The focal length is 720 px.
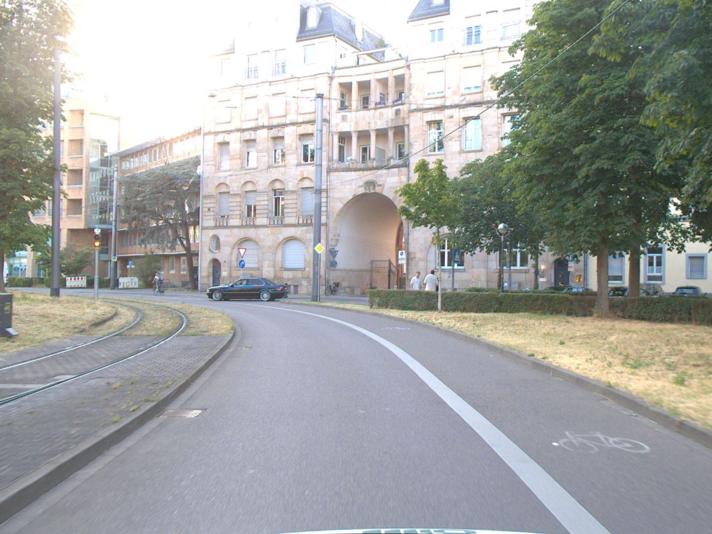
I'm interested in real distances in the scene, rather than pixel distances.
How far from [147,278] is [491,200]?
52.0m

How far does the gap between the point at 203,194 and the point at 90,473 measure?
60.4 m

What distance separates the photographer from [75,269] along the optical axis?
76.6 m

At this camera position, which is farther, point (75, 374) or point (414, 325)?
point (414, 325)

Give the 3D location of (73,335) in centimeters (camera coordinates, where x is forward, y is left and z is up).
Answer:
(1955, 756, -175)

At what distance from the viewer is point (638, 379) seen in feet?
35.6

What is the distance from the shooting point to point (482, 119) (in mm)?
51467

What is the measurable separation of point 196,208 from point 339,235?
49.7 ft

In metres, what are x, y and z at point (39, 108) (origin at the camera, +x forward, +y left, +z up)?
(33.71, 14.61, 6.97)

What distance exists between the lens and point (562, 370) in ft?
40.7

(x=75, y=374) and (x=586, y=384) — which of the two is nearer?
(x=586, y=384)

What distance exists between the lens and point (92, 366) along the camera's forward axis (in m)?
14.3

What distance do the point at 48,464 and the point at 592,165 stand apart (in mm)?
17111

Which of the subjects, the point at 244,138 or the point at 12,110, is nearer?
the point at 12,110

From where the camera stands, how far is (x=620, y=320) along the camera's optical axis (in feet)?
76.8

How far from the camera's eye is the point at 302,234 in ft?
194

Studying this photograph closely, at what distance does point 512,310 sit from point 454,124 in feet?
94.7

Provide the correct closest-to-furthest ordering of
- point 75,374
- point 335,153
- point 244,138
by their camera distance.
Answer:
point 75,374
point 335,153
point 244,138

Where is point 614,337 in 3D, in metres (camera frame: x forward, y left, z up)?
(18.21, -6.62, -1.74)

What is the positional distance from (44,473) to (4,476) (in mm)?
315

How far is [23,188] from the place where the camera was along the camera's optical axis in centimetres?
3422

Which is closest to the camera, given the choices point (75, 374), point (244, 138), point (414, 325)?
point (75, 374)

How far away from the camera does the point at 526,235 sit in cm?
3342
